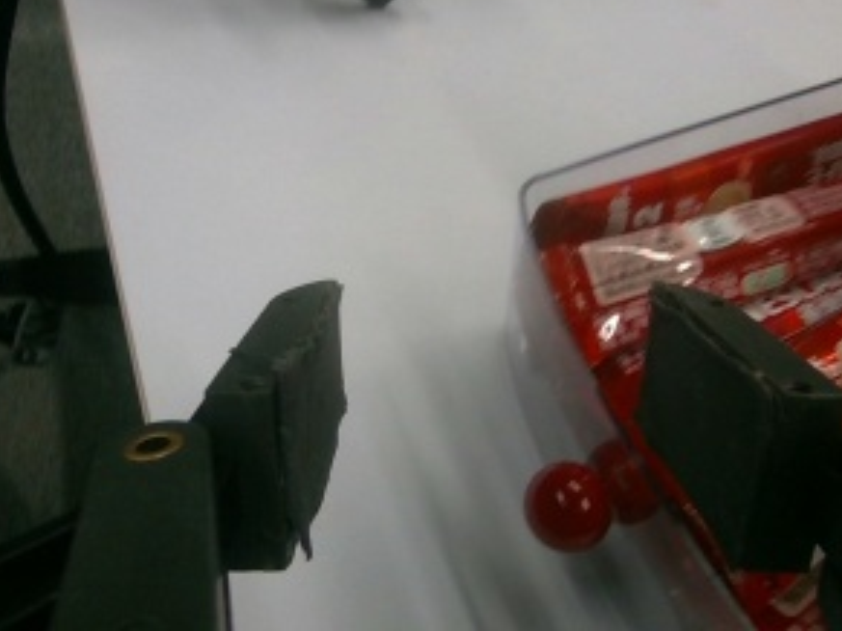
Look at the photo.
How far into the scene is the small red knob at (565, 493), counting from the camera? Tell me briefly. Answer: The camera is separated from the small red knob at (565, 493) by 12.1cm.
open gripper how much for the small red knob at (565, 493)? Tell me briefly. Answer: To fit around the small red knob at (565, 493), the fingers should spread 1.6cm.
